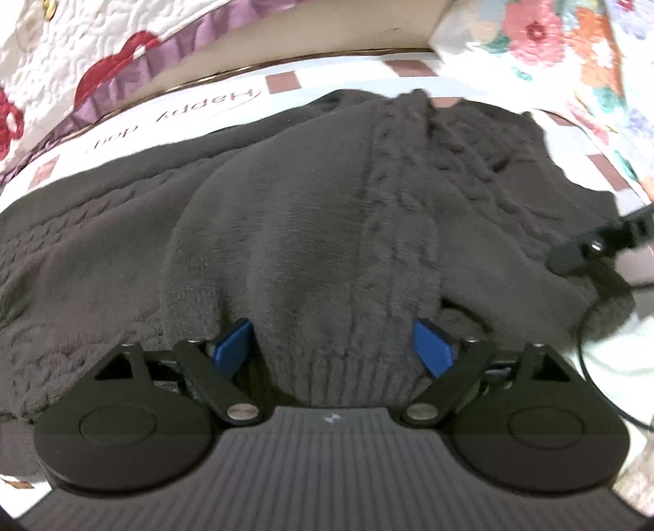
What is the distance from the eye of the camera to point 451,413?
0.063 meters

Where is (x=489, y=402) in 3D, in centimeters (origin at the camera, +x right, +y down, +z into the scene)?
(3.8, 3.4, 6.1)

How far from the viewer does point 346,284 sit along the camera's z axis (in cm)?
16.2

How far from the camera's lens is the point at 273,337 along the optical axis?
0.482 ft

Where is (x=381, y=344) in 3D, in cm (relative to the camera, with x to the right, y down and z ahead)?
(2.6, 4.3, 15.0)

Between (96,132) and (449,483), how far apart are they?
21.34 inches

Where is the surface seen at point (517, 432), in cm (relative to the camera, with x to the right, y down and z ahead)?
(4.0, 3.8, 5.0)

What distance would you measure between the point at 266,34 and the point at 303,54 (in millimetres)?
70

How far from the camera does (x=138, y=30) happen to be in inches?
10.99

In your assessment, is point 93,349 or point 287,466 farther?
point 93,349

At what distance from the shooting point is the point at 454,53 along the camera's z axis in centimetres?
40.6

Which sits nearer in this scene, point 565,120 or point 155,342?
point 155,342

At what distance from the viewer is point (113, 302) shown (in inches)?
6.86

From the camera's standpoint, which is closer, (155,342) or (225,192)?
(155,342)

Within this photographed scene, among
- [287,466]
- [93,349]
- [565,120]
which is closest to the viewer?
[287,466]

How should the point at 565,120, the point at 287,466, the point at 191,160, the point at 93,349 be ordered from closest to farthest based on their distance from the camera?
1. the point at 287,466
2. the point at 93,349
3. the point at 191,160
4. the point at 565,120

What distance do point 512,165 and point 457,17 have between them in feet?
1.138

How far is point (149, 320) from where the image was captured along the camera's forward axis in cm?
16.1

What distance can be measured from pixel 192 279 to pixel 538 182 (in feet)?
0.968

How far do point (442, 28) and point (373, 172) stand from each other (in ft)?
1.418

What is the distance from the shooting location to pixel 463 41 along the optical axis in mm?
401

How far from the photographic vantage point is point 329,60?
0.397 m

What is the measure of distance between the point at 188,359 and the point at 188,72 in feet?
1.506
